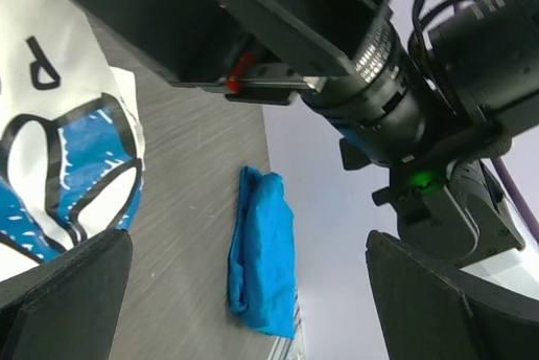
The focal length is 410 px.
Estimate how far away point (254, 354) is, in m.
0.603
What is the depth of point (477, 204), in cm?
23.5
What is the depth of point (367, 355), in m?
0.842
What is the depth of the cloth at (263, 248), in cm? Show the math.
Physical span ~ 20.7 cm
Edges: (261, 331), (265, 175)
Span in the image = sqrt((265 - 261)**2 + (331 - 175)**2) = 156 px
Distance from the camera = focal length * physical span / span in the image = 410 * 20.7 / 156 = 54.4 cm
